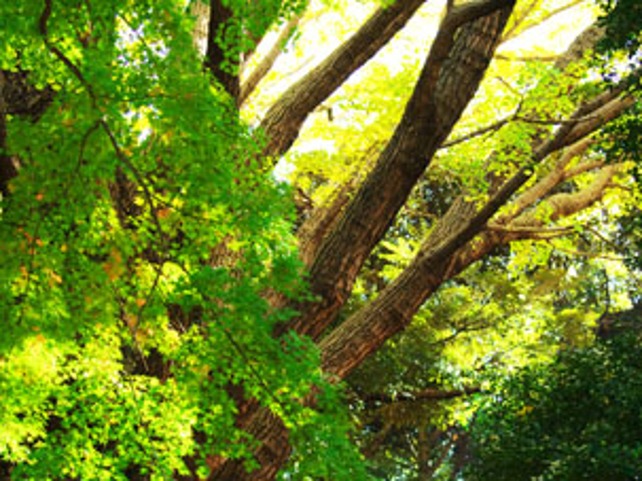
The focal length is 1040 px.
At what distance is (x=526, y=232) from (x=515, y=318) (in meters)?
4.11

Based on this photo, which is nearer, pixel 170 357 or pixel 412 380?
pixel 170 357

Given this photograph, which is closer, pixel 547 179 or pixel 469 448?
pixel 547 179

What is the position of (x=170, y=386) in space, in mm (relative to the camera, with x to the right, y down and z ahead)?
(-618, 601, 4216)

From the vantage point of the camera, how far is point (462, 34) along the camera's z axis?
561cm

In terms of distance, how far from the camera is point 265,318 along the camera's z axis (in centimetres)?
407

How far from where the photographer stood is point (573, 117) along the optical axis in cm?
653

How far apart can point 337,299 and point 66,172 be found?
7.28 feet

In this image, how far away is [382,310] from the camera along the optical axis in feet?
20.6

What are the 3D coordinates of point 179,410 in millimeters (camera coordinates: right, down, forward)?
(-571, 682, 4120)

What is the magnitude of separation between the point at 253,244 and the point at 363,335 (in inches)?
93.4

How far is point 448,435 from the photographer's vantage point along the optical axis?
45.7 ft

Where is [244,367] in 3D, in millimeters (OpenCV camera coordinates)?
(-303, 506, 4085)

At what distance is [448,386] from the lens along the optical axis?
10346mm

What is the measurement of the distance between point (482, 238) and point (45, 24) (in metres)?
3.75

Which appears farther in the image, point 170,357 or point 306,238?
point 306,238

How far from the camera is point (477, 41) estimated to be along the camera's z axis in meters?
5.55

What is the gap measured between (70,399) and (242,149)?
1.19 meters

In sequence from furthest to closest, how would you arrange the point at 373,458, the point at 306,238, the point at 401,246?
the point at 373,458, the point at 401,246, the point at 306,238

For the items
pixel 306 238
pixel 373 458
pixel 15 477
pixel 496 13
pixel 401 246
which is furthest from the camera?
pixel 373 458

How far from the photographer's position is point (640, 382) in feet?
17.6

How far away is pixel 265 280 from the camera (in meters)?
4.17

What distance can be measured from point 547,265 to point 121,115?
897cm
